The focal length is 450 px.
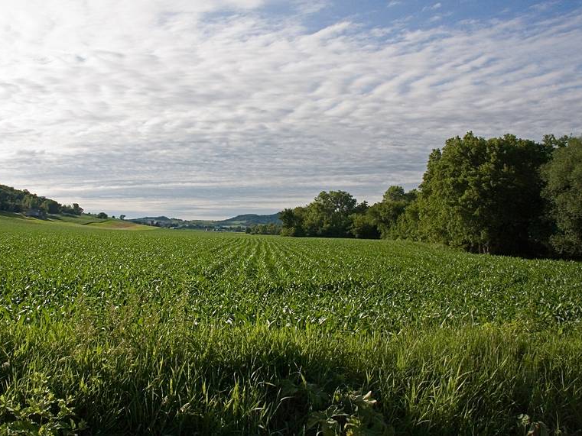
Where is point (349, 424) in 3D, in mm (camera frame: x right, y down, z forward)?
(457, 1602, 3456)

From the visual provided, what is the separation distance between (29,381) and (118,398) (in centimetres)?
76

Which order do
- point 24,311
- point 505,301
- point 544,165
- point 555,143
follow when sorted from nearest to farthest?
1. point 24,311
2. point 505,301
3. point 544,165
4. point 555,143

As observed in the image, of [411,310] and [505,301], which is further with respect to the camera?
[505,301]

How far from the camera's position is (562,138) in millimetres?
46482

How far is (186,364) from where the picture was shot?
173 inches

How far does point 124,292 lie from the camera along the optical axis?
14536mm

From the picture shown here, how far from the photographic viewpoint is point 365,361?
4.86 metres

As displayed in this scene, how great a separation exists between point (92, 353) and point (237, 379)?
58.2 inches

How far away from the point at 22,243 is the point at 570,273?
134 ft

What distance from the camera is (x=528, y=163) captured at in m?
43.7

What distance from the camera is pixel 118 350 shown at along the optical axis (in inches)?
175

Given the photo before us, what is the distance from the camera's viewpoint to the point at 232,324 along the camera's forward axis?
9.44 meters

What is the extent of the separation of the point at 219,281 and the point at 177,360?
13892mm

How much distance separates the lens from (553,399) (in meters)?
4.49

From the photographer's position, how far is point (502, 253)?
4477 centimetres

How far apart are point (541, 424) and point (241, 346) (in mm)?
2952

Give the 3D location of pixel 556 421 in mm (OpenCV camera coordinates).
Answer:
(2606, 1998, 4358)

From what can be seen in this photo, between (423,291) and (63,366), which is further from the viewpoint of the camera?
(423,291)

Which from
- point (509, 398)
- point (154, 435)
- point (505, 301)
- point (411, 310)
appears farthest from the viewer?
point (505, 301)

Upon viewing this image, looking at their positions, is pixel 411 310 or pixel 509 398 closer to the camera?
pixel 509 398

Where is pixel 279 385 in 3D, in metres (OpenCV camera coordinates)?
(-0.11, 1.62, 4.32)

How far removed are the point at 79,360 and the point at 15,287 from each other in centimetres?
1228
